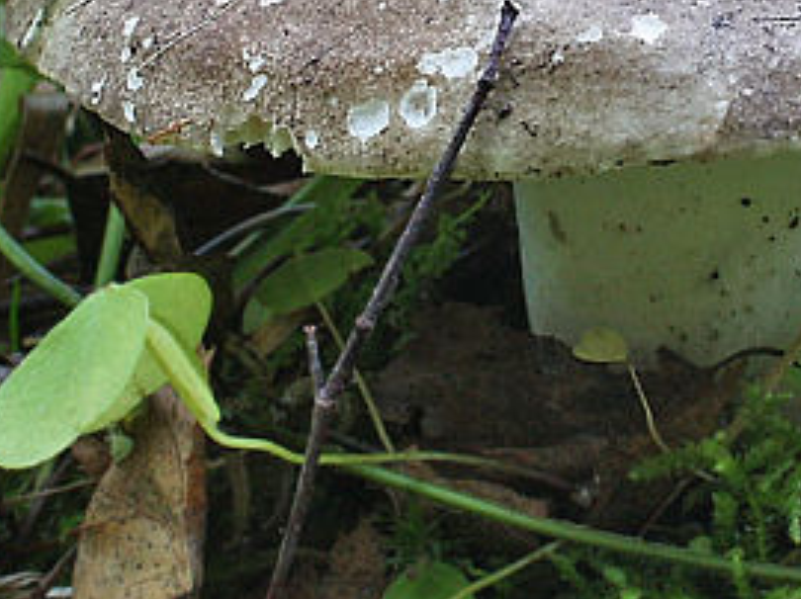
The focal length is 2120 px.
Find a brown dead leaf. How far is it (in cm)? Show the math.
Pixel: (544, 410)
Edges: (381, 372), (710, 431)
Span in pixels = √((710 - 381)² + (431 - 372)²) = 334 px
Real span ≈ 3.6 cm
Distance = focal length · real span / span in pixels = 2120 · 3.6 / 334 = 22.9 cm
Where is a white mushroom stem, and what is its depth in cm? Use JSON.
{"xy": [695, 256], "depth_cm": 22.8}
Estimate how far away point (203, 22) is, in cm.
19.2
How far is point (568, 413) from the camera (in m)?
0.227
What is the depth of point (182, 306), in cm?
19.8
